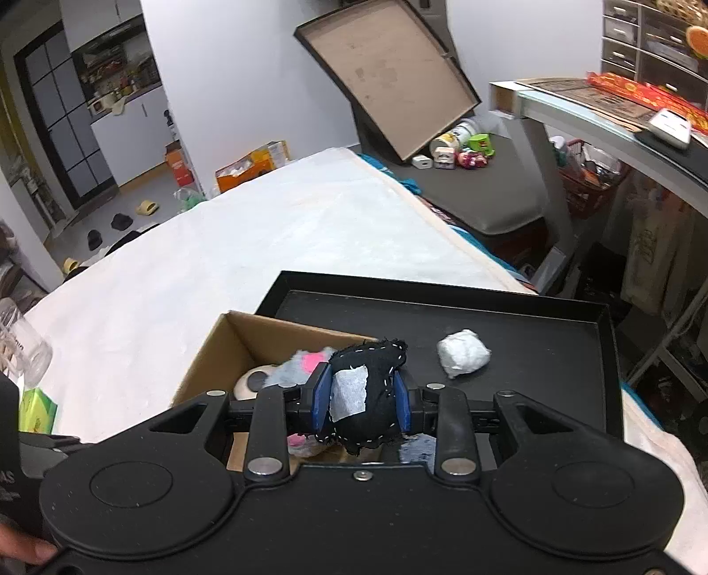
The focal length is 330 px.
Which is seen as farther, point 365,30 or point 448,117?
point 448,117

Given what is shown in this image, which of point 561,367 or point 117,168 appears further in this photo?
point 117,168

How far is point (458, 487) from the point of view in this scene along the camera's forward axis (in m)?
0.051

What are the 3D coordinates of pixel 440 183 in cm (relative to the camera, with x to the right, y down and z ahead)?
(16.6, -23.2, 66.0)

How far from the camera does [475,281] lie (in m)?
0.405

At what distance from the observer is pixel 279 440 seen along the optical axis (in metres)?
0.066

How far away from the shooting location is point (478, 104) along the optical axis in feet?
2.584

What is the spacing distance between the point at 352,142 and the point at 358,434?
6.004 ft

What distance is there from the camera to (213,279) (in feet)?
1.649

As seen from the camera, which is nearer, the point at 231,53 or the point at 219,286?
the point at 219,286

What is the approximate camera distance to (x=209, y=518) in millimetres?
39

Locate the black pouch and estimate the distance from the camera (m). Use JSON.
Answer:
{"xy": [367, 394], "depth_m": 0.122}

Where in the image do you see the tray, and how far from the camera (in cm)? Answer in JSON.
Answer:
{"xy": [553, 327], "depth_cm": 34.0}

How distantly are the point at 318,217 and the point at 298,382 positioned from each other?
382mm

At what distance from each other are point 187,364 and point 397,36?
0.884 metres

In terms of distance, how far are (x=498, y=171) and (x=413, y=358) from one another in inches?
21.53

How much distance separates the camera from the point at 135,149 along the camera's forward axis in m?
2.052

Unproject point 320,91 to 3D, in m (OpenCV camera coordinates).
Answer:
(-0.221, -1.042, 1.470)

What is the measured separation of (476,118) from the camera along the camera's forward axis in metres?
0.795

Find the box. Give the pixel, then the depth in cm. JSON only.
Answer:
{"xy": [230, 350], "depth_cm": 30.6}
